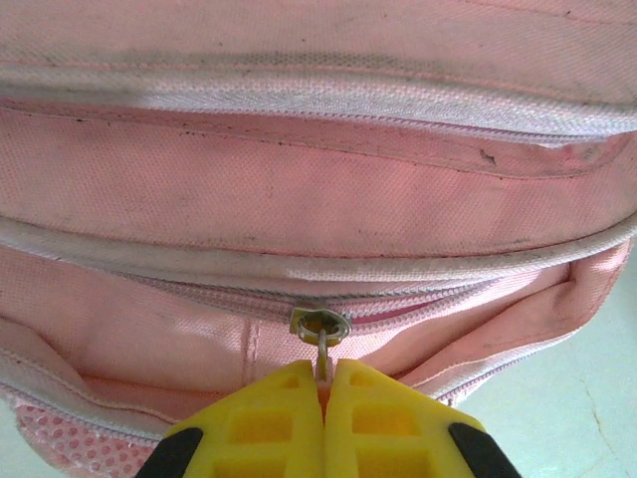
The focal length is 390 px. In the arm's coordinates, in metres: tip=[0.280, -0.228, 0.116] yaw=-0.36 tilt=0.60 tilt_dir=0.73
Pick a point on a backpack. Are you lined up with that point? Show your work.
Backpack: at (299, 189)
Going straight down, the gripper lands at: (304, 360)
Gap right in the image ≈ -0.006 m
Gap up in the image ≈ 0.046 m
Image right, in the arm's axes = (cos(yaw), sin(yaw)) = (cos(-0.36), sin(-0.36)) = (0.936, -0.352)
Image up, in the arm's axes = (-sin(yaw), cos(yaw)) = (0.352, 0.936)
Move = gap right * image right + gap up * image up = -0.006 * (0.936, -0.352) + 0.046 * (0.352, 0.936) = (0.011, 0.045) m
Target = tip + move = (0.280, -0.228) + (0.011, 0.045) = (0.291, -0.183) m
Distance to move = sqrt(0.011^2 + 0.045^2) = 0.046 m
Lined up (within 0.02 m)? 0.046 >= 0.02, so no
